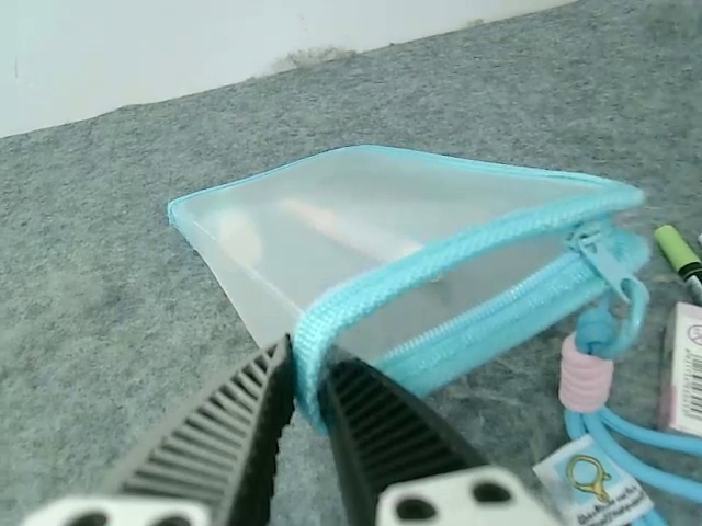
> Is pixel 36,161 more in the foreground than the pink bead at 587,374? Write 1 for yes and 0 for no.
0
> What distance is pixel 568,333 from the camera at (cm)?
Around 20.6 cm.
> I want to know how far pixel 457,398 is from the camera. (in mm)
About 195 mm.
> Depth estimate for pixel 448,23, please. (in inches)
About 16.4 in from the camera.
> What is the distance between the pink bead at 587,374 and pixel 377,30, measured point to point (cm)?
The distance is about 34.6 cm.
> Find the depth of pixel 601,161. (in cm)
That's 27.1 cm.
